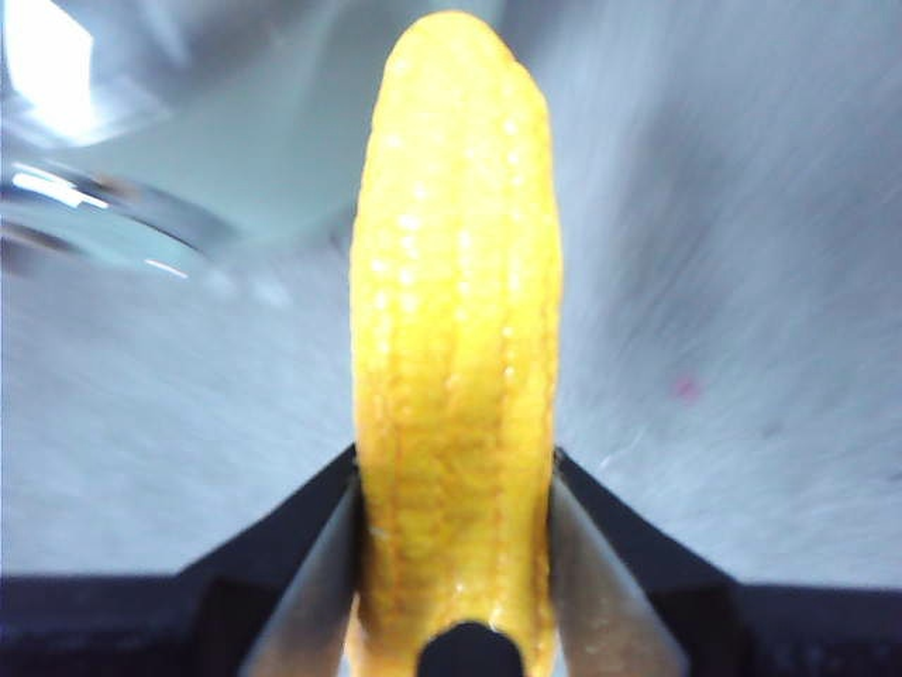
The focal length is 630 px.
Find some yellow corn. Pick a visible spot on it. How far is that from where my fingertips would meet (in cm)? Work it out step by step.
Where the fingertips would meet: pixel (467, 489), depth ≈ 12.3 cm
Yellow corn: pixel (455, 254), depth ≈ 9.5 cm
Forward = object depth - fingertip depth = 9.5 - 12.3 = -2.8 cm
Right of the fingertips ≈ -0.2 cm
Down from the fingertips ≈ -4.2 cm
Total distance = √(forward² + right² + down²) = √((-2.8)² + (-0.2)² + (-4.2)²) = 5.1 cm
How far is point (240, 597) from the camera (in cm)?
6.4
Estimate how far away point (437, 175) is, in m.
0.10
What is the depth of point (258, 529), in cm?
9.2
